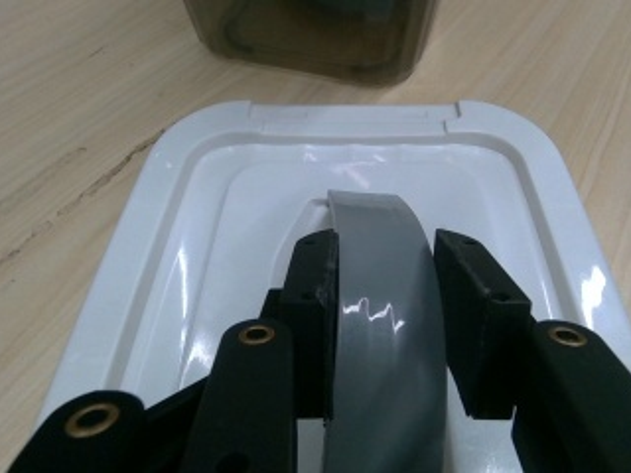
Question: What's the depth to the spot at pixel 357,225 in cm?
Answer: 10.6

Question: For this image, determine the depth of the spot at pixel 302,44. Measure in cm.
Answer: 21.4

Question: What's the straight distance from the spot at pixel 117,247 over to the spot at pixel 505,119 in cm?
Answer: 17.6

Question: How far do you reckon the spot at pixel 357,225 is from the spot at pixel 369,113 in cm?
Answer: 11.2

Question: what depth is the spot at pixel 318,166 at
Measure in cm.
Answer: 19.1

